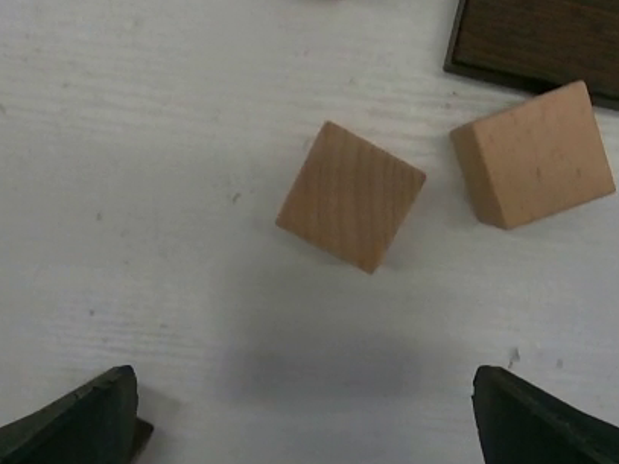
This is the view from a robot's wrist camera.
Question: For someone facing the camera, would it be right to tell them the small light tan cube at pixel (x=533, y=158) is on their right compared to the light tan block at pixel (x=353, y=193)?
Answer: no

Question: If one arm comes in from the left edge of the photo and another from the right, which arm is nearer to the small light tan cube at pixel (x=533, y=158), left or right?
Answer: right

Question: Is the dark brown notched block at pixel (x=539, y=29) neither right of the centre nor in the exact middle of the photo?
Answer: no

Question: Answer false or true: in the wrist camera view, the gripper is to the right of the dark brown notched block at pixel (x=539, y=29).
Answer: false

